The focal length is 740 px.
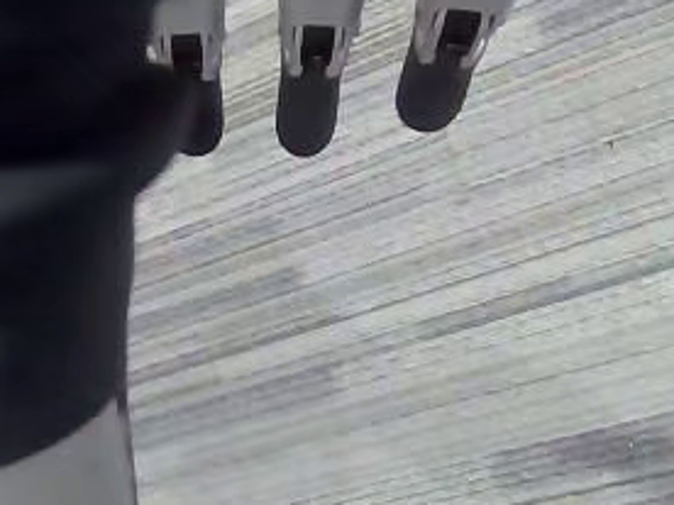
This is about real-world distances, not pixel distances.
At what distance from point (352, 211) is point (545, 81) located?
0.180 meters

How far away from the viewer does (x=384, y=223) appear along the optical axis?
640mm

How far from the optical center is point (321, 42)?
155 millimetres

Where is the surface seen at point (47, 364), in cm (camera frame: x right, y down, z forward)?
(-2.2, 0.8, 5.3)

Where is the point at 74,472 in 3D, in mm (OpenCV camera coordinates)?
(-23, 19, 60)

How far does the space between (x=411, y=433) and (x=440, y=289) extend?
0.386 feet

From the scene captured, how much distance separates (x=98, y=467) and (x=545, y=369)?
0.556 m

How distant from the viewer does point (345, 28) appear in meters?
0.152

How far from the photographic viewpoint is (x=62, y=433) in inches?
2.25

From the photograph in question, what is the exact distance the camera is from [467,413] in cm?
58.7

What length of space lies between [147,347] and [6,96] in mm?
631

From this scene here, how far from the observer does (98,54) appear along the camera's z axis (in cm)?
4.7

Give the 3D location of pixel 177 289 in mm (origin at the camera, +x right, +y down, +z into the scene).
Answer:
(-145, 33, 661)

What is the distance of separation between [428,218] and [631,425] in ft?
0.705

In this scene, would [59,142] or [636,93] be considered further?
[636,93]

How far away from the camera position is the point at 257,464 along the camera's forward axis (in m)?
0.603

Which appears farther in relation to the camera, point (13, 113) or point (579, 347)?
point (579, 347)

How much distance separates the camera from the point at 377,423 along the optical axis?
596 millimetres

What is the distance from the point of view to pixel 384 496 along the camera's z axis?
0.579 m
